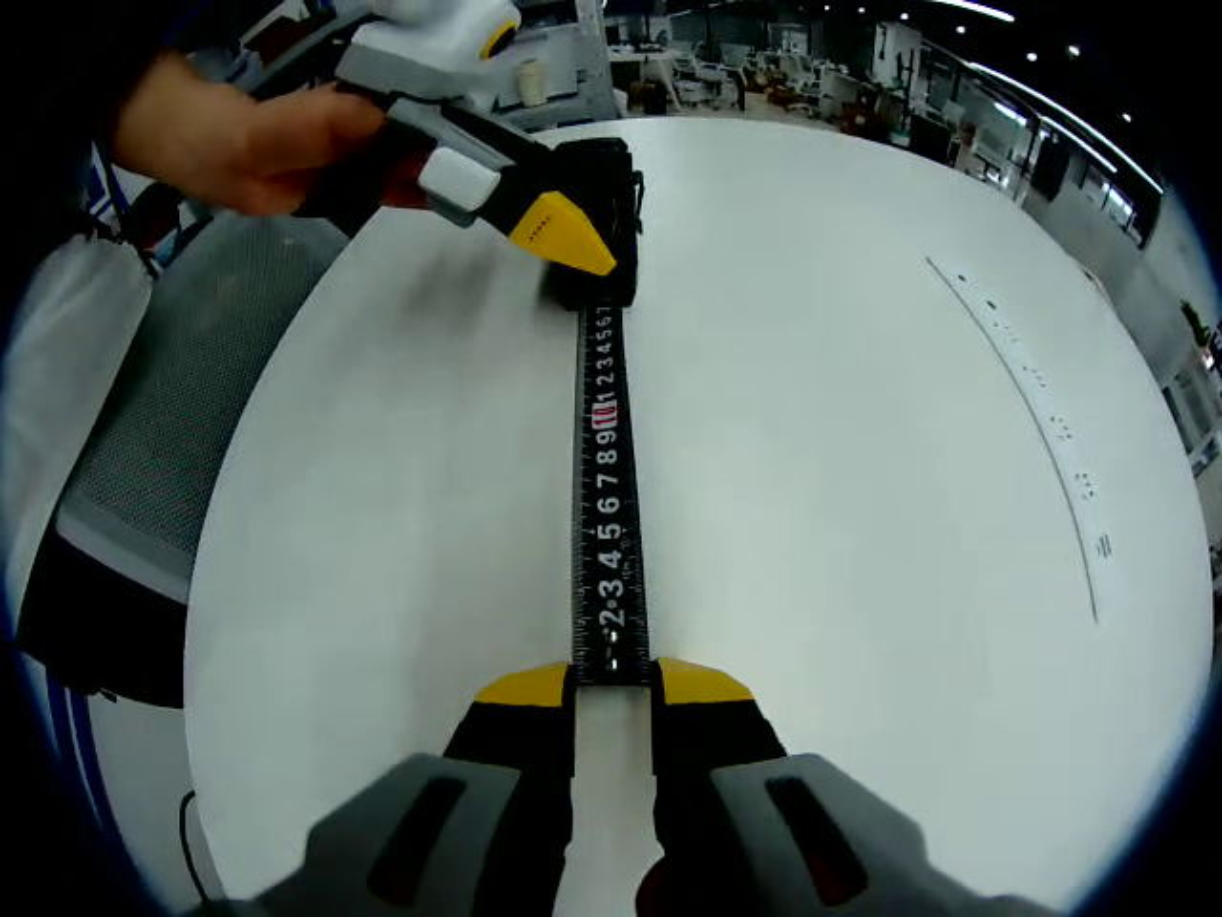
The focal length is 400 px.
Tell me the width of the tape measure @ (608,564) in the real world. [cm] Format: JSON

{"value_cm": 2}

